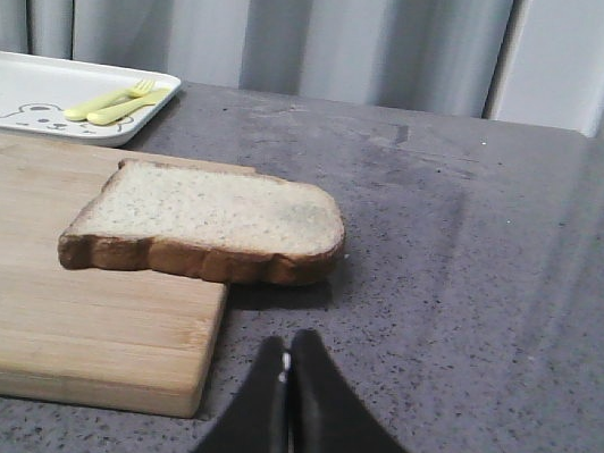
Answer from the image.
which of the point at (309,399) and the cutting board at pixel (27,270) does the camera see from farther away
cutting board at pixel (27,270)
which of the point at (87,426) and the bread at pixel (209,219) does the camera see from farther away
bread at pixel (209,219)
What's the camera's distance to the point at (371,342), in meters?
0.270
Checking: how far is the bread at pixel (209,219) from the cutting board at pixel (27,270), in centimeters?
8.9
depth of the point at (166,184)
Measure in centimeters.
32.7
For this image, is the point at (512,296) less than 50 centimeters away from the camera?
yes
